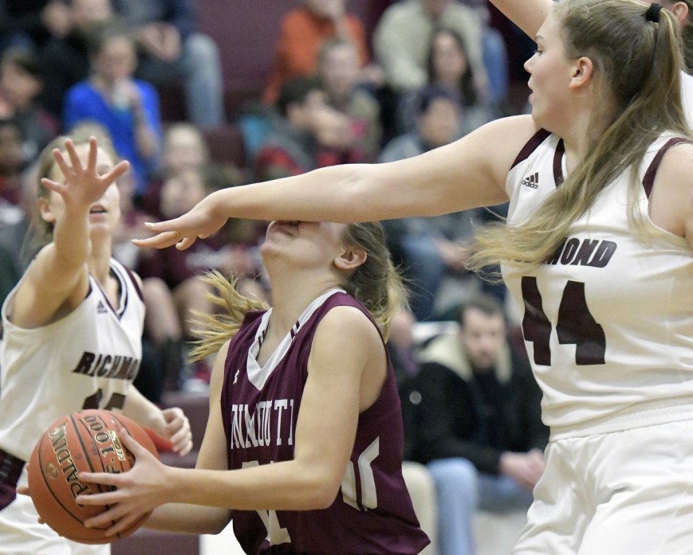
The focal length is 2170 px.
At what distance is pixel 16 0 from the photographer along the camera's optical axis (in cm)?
1725

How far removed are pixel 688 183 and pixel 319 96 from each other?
12275 millimetres

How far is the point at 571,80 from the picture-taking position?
525cm

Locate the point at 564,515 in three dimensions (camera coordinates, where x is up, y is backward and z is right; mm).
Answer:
(-571, -5195, 522)

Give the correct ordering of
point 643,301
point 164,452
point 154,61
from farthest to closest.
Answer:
1. point 154,61
2. point 164,452
3. point 643,301

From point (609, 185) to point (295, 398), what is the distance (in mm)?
982

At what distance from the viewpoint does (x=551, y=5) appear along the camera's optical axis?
6121 millimetres

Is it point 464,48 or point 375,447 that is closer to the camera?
point 375,447

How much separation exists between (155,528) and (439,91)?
37.7 ft

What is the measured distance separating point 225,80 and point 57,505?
15.8 m

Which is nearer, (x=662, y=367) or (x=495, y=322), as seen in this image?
(x=662, y=367)

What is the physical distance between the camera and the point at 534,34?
6.09m

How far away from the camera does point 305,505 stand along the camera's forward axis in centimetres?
503

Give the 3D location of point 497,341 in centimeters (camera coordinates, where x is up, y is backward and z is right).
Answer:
(-38, -1279, 89)

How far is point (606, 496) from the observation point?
16.3ft

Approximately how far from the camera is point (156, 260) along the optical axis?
13.4 metres

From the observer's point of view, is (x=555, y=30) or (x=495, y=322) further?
(x=495, y=322)

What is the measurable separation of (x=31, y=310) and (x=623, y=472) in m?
2.51

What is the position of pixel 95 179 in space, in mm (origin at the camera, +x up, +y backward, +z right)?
(275, -6098, -708)

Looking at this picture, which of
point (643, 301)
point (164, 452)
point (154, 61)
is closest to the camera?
point (643, 301)

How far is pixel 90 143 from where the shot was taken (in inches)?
235

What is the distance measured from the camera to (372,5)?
21.8 m

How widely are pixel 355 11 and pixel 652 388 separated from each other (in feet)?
55.5
